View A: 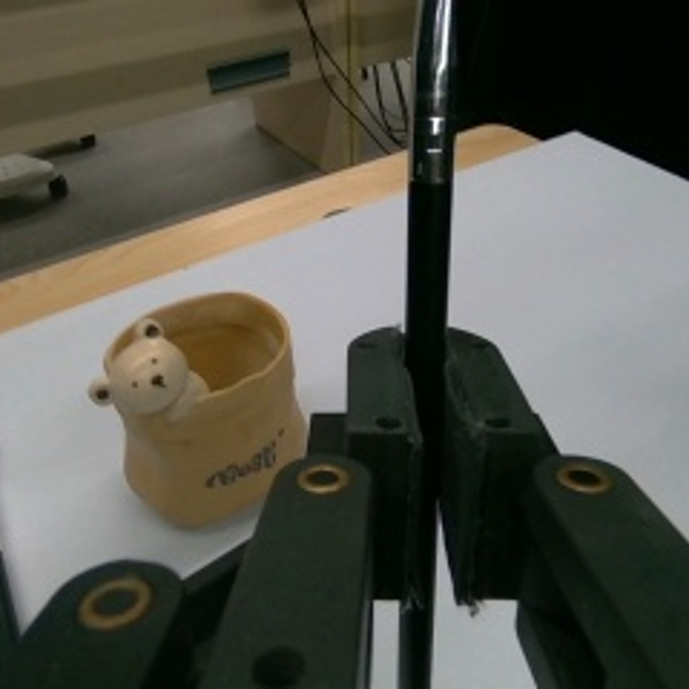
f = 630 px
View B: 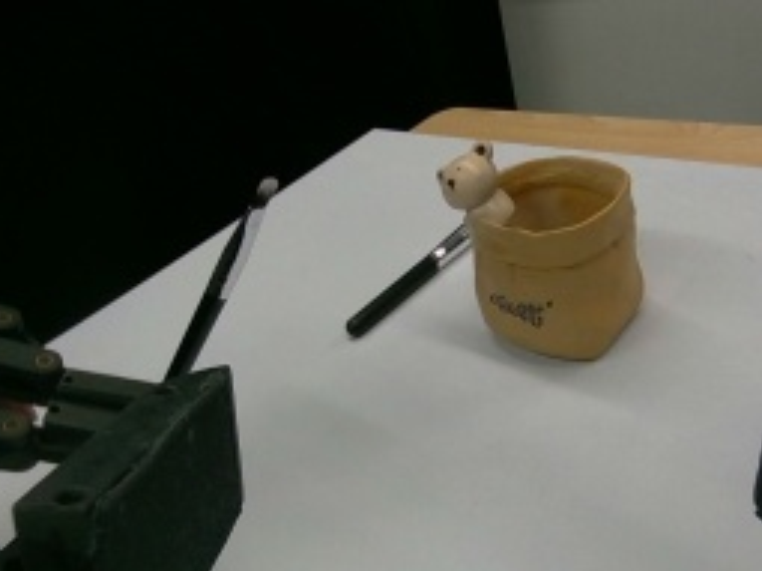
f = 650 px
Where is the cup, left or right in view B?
right
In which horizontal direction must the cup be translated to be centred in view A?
right
